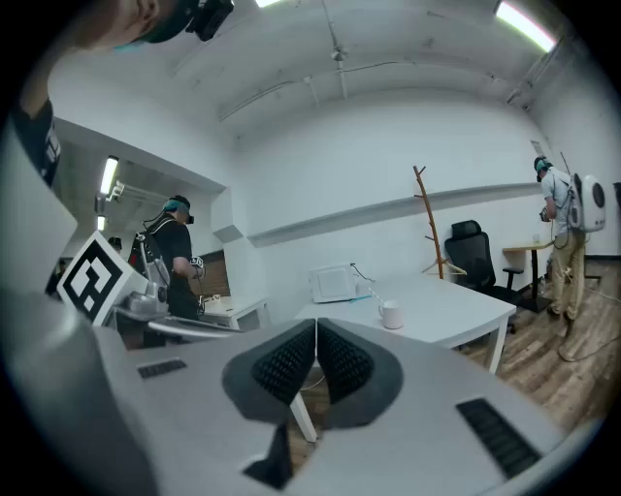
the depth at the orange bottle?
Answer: Not in frame
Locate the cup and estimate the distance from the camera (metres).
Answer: (392, 315), 0.48 meters
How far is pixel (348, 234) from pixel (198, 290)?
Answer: 2.77 meters
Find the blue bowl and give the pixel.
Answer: No blue bowl visible
